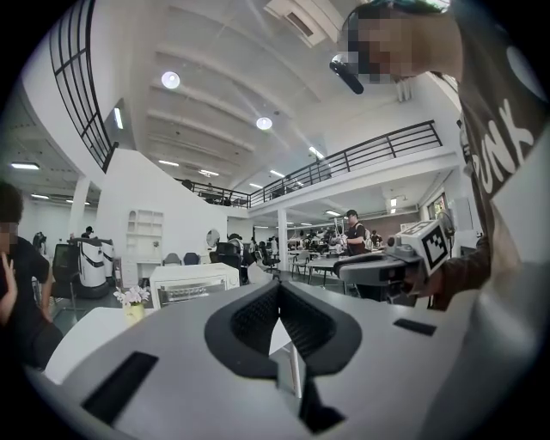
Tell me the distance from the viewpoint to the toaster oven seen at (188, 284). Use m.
Estimated at 0.5 metres.

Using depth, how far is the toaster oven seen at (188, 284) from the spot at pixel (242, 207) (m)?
~6.0 metres

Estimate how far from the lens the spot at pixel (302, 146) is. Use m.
Around 5.3 metres.

